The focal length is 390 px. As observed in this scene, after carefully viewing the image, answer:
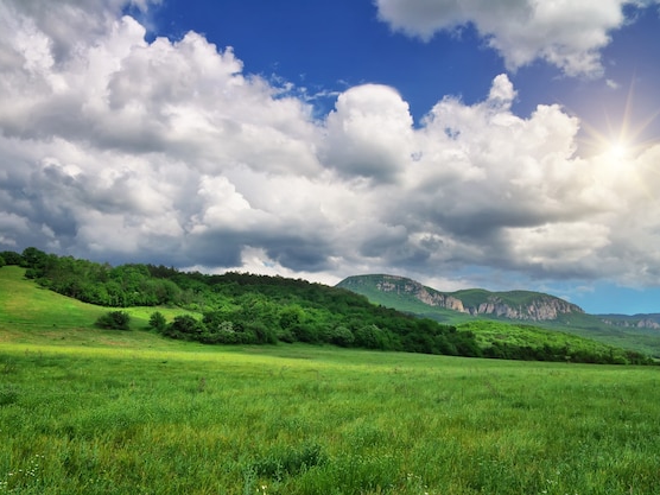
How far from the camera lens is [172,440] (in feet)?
23.7

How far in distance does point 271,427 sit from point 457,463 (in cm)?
421

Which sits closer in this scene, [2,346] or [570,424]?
[570,424]

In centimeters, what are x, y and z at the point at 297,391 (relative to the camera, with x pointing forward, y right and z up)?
(1587, -133, -589)

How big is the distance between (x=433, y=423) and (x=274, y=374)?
54.0 feet

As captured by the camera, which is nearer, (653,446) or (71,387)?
(653,446)

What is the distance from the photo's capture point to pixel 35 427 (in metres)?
7.72

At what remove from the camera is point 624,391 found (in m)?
18.7

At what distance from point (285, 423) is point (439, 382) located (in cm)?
1390

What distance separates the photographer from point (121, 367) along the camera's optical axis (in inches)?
968

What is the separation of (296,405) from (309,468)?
6021mm

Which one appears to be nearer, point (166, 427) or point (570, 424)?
point (166, 427)

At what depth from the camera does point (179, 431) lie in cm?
794

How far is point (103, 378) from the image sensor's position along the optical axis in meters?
17.7

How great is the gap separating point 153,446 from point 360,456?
12.1 feet

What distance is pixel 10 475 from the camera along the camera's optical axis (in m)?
4.97

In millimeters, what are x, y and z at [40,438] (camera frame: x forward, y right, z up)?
(6805, -5054, -3358)

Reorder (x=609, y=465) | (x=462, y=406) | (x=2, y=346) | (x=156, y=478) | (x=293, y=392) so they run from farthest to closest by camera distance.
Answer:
(x=2, y=346), (x=293, y=392), (x=462, y=406), (x=609, y=465), (x=156, y=478)

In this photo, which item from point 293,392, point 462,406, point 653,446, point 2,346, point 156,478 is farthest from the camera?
point 2,346

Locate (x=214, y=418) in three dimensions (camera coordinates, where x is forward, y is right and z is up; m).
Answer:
(9.37, -2.78, -4.14)

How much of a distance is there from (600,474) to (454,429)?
348 centimetres

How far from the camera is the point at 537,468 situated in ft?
20.8

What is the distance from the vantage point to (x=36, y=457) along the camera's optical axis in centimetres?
583
